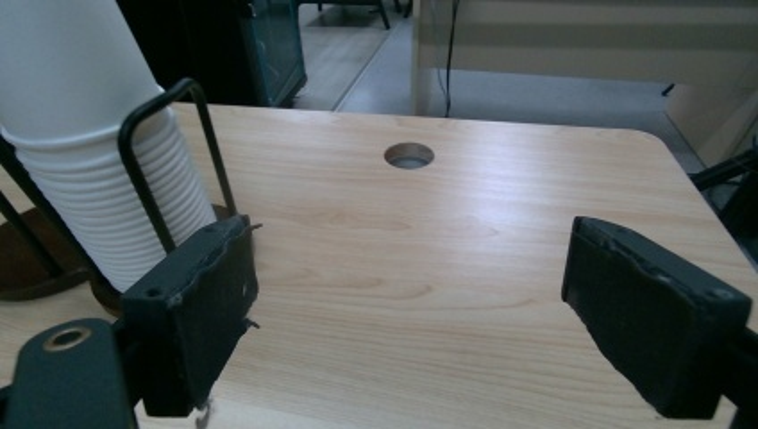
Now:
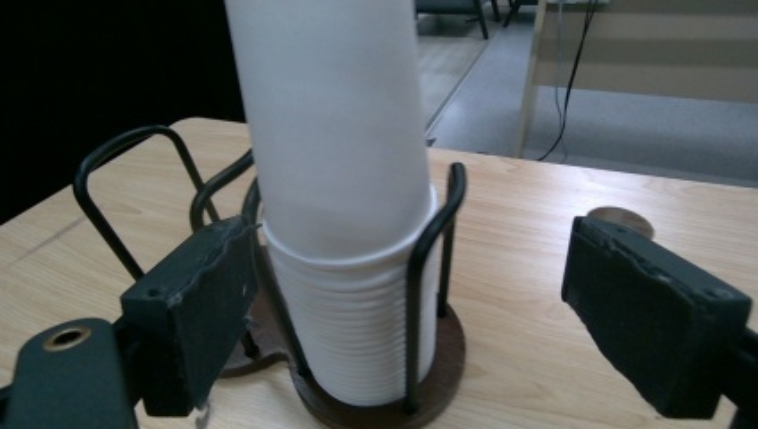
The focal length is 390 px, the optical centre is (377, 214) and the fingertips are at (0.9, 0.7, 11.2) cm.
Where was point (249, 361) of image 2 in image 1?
[53, 281]
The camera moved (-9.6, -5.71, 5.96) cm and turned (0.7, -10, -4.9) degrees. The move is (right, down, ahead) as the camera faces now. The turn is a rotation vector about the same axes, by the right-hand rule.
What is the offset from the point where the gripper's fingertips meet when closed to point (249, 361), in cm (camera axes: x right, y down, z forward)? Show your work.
In image 1: (53, 281)
Lens distortion: small
Corrected for the turn = (53, 281) rotated by (-0.7, 10, 4.9) degrees = (150, 256)
Parallax in y = 256 - 361 = -105 px
Pixels from centre = 256 - 214 = 42 px
Depth = (focal length * move down - pixels from centre * move ahead) / parallax = (390 * (-5.71) - 42 * 5.96) / (-105) = (-2226.9 - 250.32) / (-105) = -2477.22 / (-105) = 23.6 cm
Right of the camera = (x - centre x) * depth / focal length = (249 - 377) * 23.6 / 390 = -7.7 cm
Down from the camera = (y - centre y) * depth / focal length = (361 - 214) * 23.6 / 390 = 8.9 cm
From the fingertips = (right, down, depth) - fingertips = (-7.7, 8.9, 23.6) - (0.9, 0.7, 11.2) = (-8.6, 8.2, 12.4) cm
Between the fingers? no
